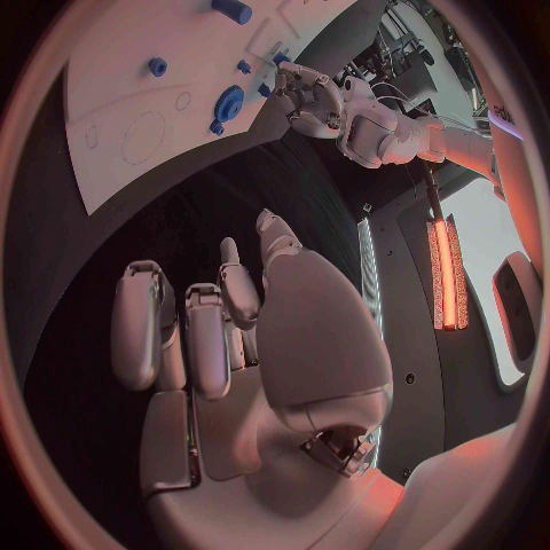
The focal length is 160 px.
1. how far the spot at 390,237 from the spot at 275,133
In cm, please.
201.3 cm
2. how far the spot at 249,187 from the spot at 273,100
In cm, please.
37.3 cm
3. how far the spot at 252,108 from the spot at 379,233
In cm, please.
235.7 cm
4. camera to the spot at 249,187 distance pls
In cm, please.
67.0 cm
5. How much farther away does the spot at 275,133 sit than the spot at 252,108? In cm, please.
29.4 cm
